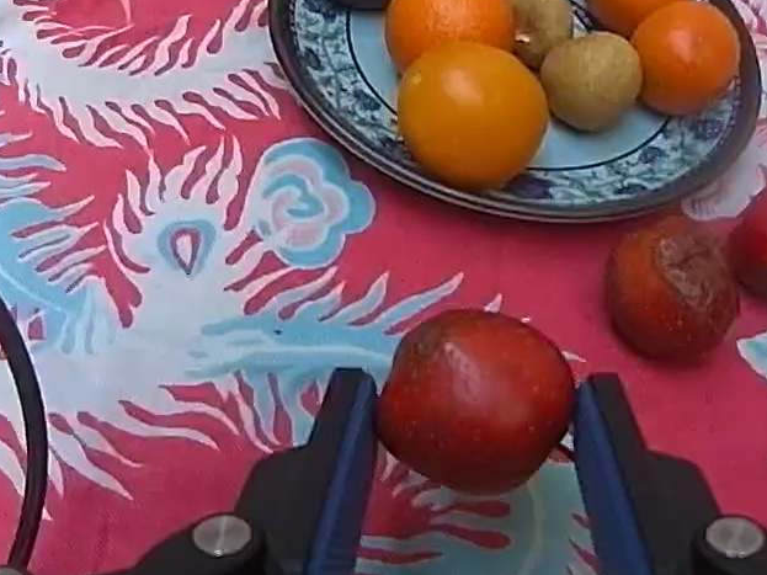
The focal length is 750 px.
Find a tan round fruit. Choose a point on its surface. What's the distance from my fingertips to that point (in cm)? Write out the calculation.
Where the fingertips would meet: pixel (465, 396), depth ~ 13.1 cm
Tan round fruit: pixel (592, 76), depth ~ 19.1 cm
Ahead = object depth - fingertip depth = 19.1 - 13.1 = 6.0 cm
Right of the fingertips ~ 3.3 cm
Down from the fingertips ~ -6.7 cm
Straight-line distance = sqrt(ahead**2 + right**2 + down**2) = sqrt(6.0**2 + 3.3**2 + (-6.7)**2) = 9.6 cm
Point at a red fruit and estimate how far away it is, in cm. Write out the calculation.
Location: (475, 399)
Edges: (390, 372), (564, 431)
Size in pixels = sqrt((564 - 390)**2 + (431 - 372)**2) = 184 px
Actual size ~ 2.9 cm
Distance from the camera = focal length * actual size / size in pixels = 750 * 2.9 / 184 = 11.8 cm
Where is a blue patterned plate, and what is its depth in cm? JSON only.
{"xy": [619, 171], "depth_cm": 20.0}
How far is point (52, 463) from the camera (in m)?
0.136
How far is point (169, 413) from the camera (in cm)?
14.8
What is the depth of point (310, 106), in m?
0.181
